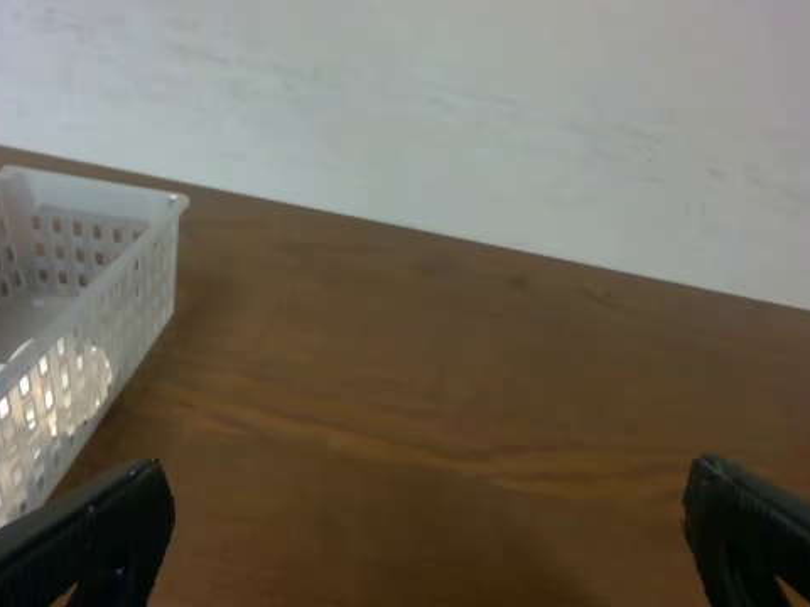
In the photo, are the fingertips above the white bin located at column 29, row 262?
no
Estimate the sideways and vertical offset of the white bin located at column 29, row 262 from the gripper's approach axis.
left: 270 mm, down: 60 mm
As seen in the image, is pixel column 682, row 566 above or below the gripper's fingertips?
below
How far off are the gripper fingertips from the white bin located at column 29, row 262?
393 mm
